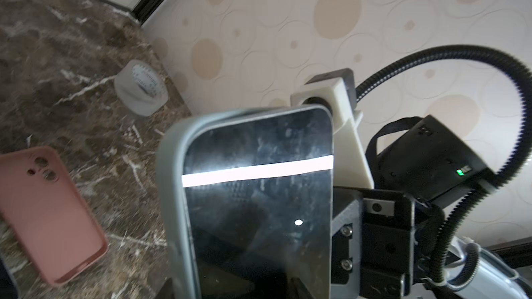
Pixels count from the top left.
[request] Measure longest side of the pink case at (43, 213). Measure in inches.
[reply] 6 in
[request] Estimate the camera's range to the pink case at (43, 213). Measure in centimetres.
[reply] 26 cm
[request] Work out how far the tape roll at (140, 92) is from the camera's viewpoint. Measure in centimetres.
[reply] 43 cm
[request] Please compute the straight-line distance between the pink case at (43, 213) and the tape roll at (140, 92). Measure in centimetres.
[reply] 25 cm
